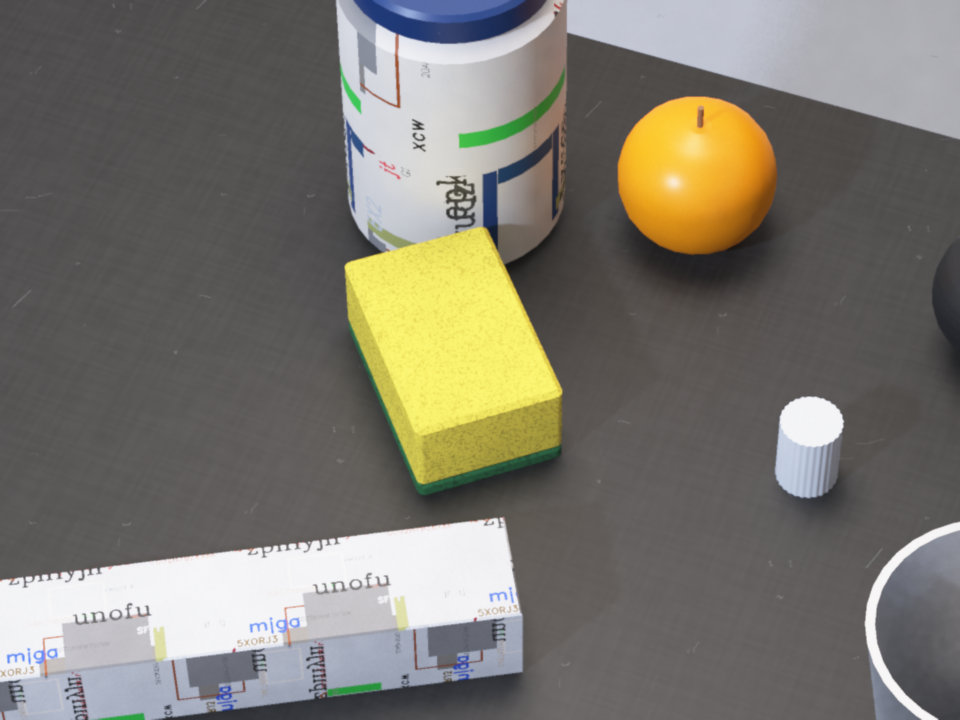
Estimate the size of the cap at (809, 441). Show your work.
Actual span ≈ 3.8 cm
Edge pixels: (804, 496), (814, 397)
Span in pixels = √((814 - 804)² + (496 - 397)²) = 100 px
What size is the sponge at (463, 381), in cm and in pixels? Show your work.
Actual span ≈ 9.5 cm
Edge pixels: (407, 246), (502, 472)
Span in pixels = √((502 - 407)² + (472 - 246)²) = 245 px
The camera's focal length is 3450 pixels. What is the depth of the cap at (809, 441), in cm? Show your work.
Depth = focal length · actual span / span in pixels = 3450 · 3.8 / 100 = 131.1 cm
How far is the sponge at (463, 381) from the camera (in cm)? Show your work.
Depth = focal length · actual span / span in pixels = 3450 · 9.5 / 245 = 133.8 cm
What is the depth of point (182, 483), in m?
1.30
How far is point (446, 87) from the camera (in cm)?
127.3
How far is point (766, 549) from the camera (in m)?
1.28
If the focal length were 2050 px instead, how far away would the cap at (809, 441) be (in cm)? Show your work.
Depth = focal length · actual span / span in pixels = 2050 · 3.8 / 100 = 77.9 cm
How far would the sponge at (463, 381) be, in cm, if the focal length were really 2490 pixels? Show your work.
Depth = focal length · actual span / span in pixels = 2490 · 9.5 / 245 = 96.6 cm
